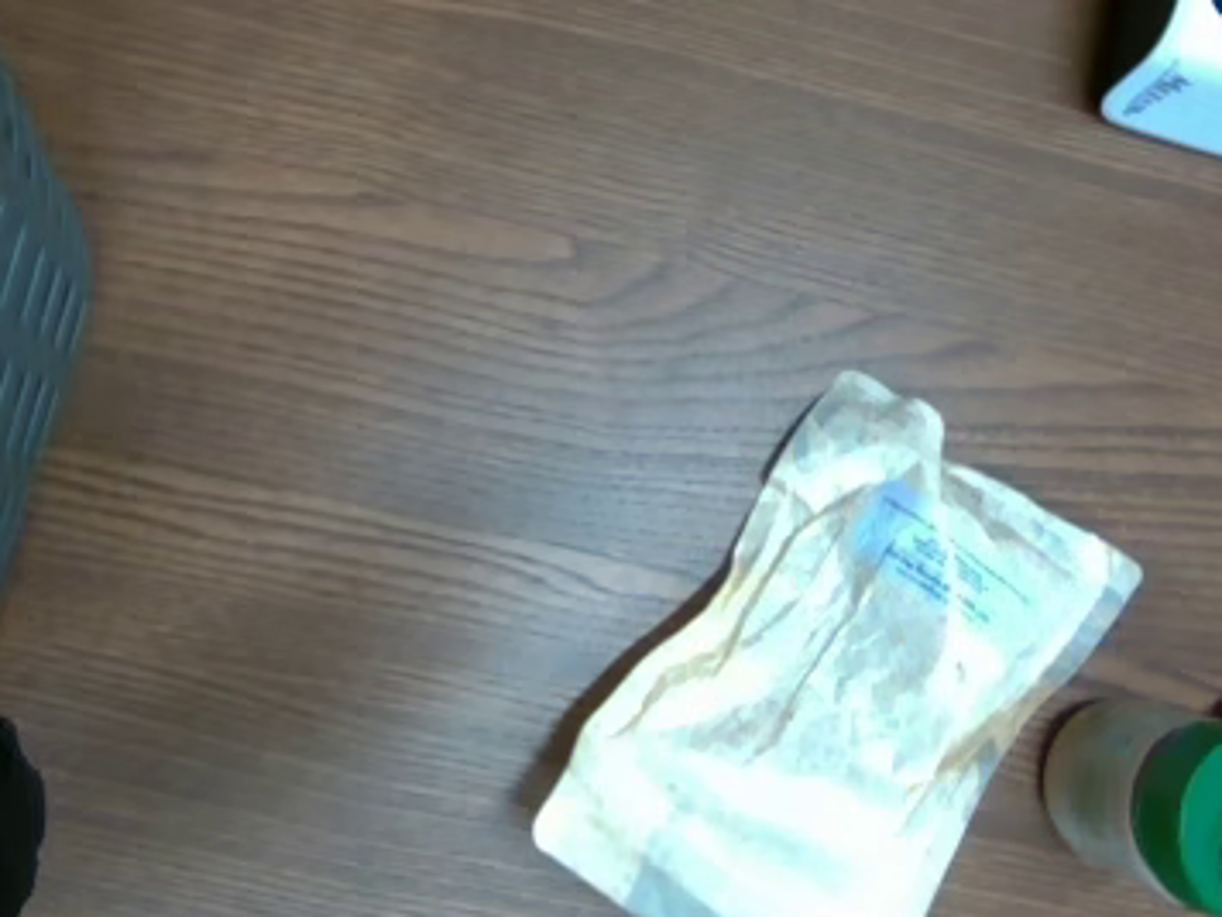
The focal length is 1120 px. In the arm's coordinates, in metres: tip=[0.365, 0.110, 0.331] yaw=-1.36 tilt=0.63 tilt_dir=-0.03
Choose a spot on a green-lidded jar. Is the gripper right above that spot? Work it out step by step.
Green-lidded jar: pixel (1113, 795)
Going straight down, the gripper lands at: (427, 614)
Gap right in the image ≈ 0.245 m
Gap up in the image ≈ -0.063 m
Image right, in the arm's axes = (cos(yaw), sin(yaw)) = (cos(-1.36), sin(-1.36)) = (0.209, -0.978)
Image up, in the arm's axes = (-sin(yaw), cos(yaw)) = (0.978, 0.209)
Move = gap right × image right + gap up × image up = 0.245 × (0.209, -0.978) + (-0.063) × (0.978, 0.209) = (-0.010, -0.253) m
New position = tip + move = (0.365, 0.110) + (-0.010, -0.253) = (0.355, -0.143) m
Distance to move = √((-0.010)² + (-0.253)²) = 0.253 m
Lined up (within 0.02 m)? 0.253 ≥ 0.02, so no
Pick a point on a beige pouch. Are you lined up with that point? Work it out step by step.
Beige pouch: pixel (787, 757)
Going straight down, the gripper lands at: (427, 614)
Gap right in the image ≈ 0.133 m
Gap up in the image ≈ -0.052 m
Image right, in the arm's axes = (cos(yaw), sin(yaw)) = (cos(-1.36), sin(-1.36)) = (0.209, -0.978)
Image up, in the arm's axes = (-sin(yaw), cos(yaw)) = (0.978, 0.209)
Move = gap right × image right + gap up × image up = 0.133 × (0.209, -0.978) + (-0.052) × (0.978, 0.209) = (-0.023, -0.141) m
New position = tip + move = (0.365, 0.110) + (-0.023, -0.141) = (0.342, -0.031) m
Distance to move = √((-0.023)² + (-0.141)²) = 0.143 m
Lined up (within 0.02 m)? 0.143 ≥ 0.02, so no
